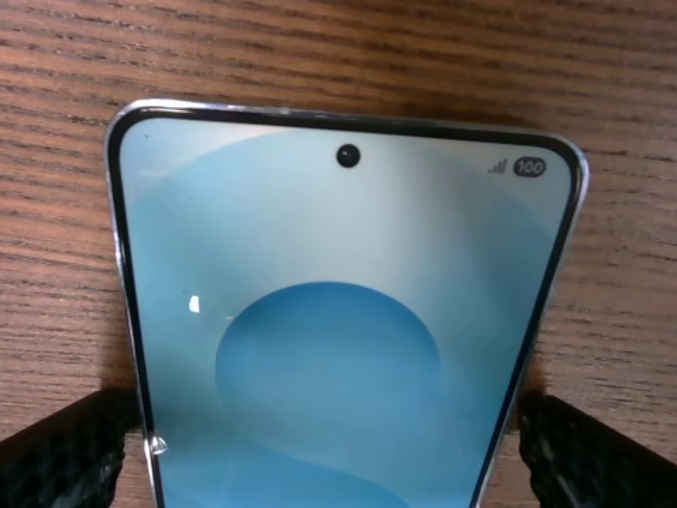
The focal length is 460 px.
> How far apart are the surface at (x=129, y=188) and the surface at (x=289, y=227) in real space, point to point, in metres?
0.025 meters
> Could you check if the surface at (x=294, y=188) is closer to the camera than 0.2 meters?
Yes
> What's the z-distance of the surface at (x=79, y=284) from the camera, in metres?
0.082 meters
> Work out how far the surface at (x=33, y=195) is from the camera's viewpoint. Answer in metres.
0.075 meters
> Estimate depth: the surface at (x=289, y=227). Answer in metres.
0.070 meters
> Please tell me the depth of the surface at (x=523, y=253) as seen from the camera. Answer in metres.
0.074 meters
